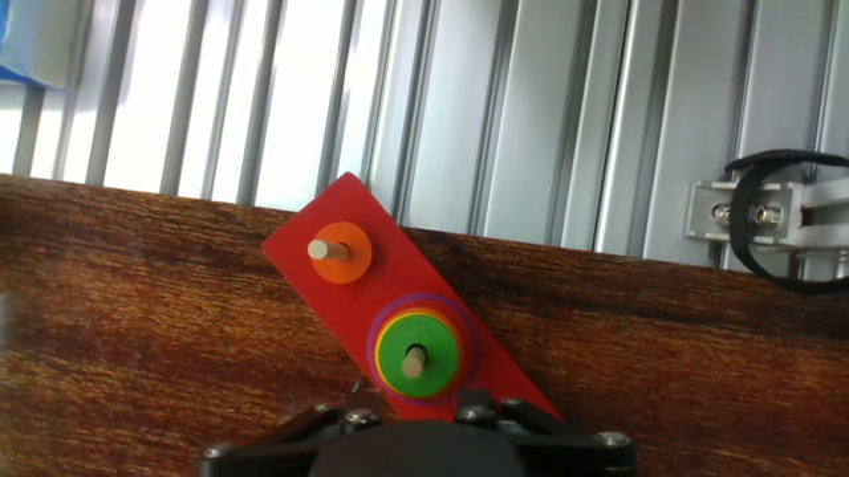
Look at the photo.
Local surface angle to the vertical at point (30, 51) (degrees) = 5
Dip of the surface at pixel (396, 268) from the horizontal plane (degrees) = 1
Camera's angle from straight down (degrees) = 4
